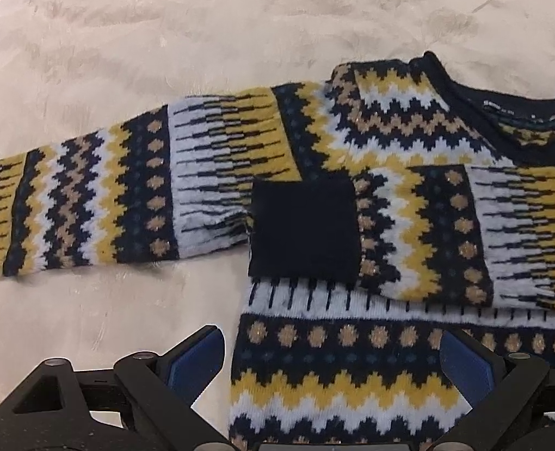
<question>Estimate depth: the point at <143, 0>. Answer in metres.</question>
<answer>0.410 m</answer>
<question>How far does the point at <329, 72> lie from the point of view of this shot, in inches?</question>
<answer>12.7 in</answer>
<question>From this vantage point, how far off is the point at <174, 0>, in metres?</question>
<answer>0.401 m</answer>
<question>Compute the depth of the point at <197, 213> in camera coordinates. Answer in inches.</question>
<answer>9.9 in</answer>
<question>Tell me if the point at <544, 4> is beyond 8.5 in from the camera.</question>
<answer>yes</answer>
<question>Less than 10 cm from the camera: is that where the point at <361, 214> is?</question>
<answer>no</answer>
